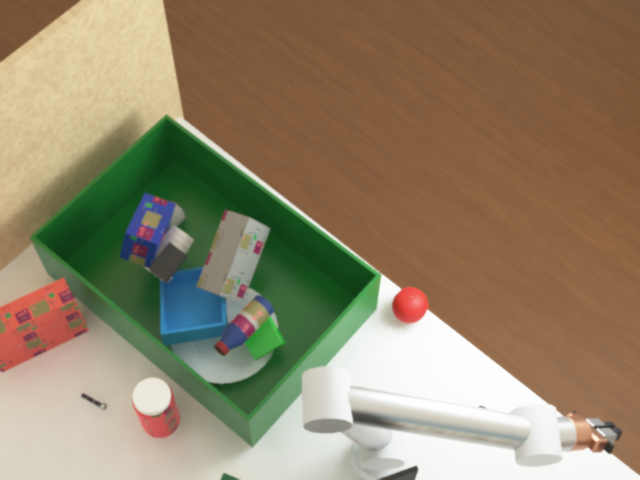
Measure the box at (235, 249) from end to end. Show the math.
Physical size ≈ 16.5 cm
Opposite edges: (219, 294), (248, 217)
Size in the image = √((248 - 219)² + (294 - 217)²) = 82 px
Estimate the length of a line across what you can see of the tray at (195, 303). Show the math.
Physical size ≈ 13.7 cm
Opposite edges: (160, 309), (225, 299)
Size in the image = √((225 - 160)² + (309 - 299)²) = 66 px
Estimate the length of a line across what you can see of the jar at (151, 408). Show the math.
Physical size ≈ 7.3 cm
Opposite edges: (137, 414), (174, 401)
Size in the image = √((174 - 137)² + (414 - 401)²) = 39 px
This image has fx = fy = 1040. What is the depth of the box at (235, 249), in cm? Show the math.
Depth = focal length × physical size / size in the image = 1040 × 16.5 / 82 = 209.3 cm
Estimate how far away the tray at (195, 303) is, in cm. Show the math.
Depth = focal length × physical size / size in the image = 1040 × 13.7 / 66 = 215.9 cm
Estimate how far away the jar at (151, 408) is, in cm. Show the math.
Depth = focal length × physical size / size in the image = 1040 × 7.3 / 39 = 194.7 cm
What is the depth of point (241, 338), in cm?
206.2
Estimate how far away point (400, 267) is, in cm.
298.5
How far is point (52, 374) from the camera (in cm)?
215.9
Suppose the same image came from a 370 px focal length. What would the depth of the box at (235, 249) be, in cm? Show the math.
Depth = focal length × physical size / size in the image = 370 × 16.5 / 82 = 74.5 cm
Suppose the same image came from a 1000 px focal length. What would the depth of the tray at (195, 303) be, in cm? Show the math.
Depth = focal length × physical size / size in the image = 1000 × 13.7 / 66 = 207.6 cm
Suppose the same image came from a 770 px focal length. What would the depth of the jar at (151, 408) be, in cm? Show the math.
Depth = focal length × physical size / size in the image = 770 × 7.3 / 39 = 144.1 cm
